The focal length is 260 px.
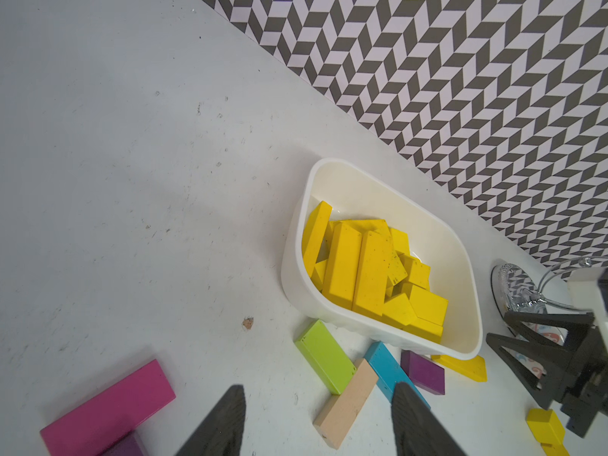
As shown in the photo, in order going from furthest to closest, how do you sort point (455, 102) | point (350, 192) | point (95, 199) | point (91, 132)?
1. point (455, 102)
2. point (350, 192)
3. point (91, 132)
4. point (95, 199)

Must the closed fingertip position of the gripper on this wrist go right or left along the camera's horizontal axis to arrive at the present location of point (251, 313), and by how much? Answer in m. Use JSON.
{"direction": "left", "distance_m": 0.049}

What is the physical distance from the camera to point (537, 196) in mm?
521

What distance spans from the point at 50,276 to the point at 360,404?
0.27 m

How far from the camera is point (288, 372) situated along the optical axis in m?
0.23

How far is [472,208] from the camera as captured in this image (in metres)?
0.57

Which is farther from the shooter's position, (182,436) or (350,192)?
(350,192)

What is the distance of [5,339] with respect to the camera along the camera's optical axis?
15.4cm

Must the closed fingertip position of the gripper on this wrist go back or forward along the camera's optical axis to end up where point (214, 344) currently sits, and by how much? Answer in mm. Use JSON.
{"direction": "forward", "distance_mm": 118}

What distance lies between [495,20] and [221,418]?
0.50 meters

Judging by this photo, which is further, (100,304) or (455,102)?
(455,102)

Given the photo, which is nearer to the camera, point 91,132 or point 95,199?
point 95,199

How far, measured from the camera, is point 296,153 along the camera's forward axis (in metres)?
0.36

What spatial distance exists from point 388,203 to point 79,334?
32.1 centimetres

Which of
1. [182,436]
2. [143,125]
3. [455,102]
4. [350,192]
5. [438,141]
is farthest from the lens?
[438,141]

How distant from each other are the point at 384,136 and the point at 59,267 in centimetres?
49.2

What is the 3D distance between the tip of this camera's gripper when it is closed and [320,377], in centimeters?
17.0

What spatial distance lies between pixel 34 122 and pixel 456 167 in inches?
23.68

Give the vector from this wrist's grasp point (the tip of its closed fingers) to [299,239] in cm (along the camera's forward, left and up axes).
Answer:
(12.9, 0.4, 4.5)

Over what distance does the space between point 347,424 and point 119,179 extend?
29.1cm

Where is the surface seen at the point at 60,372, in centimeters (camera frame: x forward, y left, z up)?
(16.0, 15.7, -8.7)

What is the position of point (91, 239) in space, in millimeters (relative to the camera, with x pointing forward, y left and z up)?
(199, 165, -10)

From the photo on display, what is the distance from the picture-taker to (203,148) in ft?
0.94

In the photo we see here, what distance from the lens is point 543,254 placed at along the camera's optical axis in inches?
24.65

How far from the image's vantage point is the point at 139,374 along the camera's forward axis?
0.17m

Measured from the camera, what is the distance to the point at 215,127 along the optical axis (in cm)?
30.7

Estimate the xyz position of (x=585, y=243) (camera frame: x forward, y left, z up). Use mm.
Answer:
(576, -641, -32)
